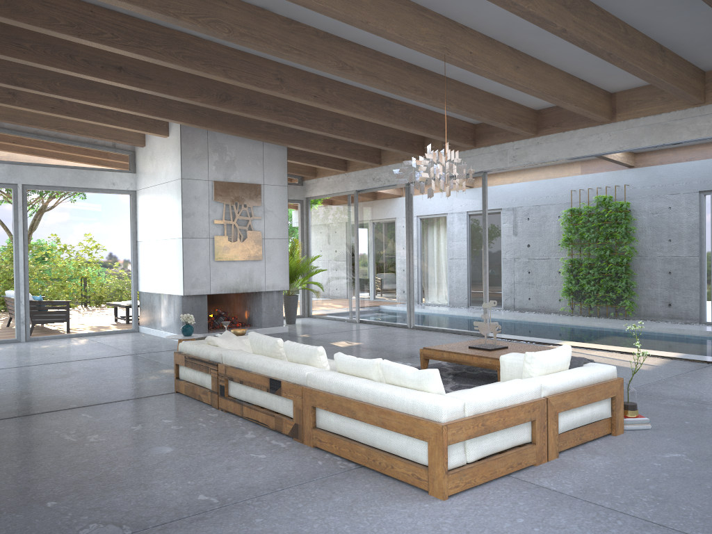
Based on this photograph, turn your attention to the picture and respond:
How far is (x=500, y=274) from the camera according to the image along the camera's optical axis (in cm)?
1519

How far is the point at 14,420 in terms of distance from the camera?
208 inches

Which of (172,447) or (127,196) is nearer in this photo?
(172,447)

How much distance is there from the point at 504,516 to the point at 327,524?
36.1 inches

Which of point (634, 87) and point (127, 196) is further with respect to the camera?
point (127, 196)

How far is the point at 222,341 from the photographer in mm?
6044

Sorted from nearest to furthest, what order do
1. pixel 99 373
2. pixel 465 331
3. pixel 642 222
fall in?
pixel 99 373 → pixel 465 331 → pixel 642 222

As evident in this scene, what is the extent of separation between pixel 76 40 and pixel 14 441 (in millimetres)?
4024

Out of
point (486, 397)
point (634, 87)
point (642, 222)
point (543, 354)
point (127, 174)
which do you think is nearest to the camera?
point (486, 397)

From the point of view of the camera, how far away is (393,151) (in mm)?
10708

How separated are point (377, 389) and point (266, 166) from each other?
7.79 metres

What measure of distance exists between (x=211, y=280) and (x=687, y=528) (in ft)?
27.8

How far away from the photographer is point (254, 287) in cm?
1091

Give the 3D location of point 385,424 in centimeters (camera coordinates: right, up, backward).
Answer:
(18, -96, -377)

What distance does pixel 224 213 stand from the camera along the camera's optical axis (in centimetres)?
1049

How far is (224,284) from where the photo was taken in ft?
34.6

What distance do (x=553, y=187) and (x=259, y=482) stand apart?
11757mm

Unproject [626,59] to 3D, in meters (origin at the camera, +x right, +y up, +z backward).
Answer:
(2.72, 2.09, -6.20)

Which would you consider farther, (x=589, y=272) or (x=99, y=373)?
(x=589, y=272)

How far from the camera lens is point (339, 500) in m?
3.43

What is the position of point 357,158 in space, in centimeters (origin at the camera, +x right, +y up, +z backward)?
(2, 204, -1157)

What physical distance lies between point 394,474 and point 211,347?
2.70 meters

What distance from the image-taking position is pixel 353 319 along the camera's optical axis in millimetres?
12859
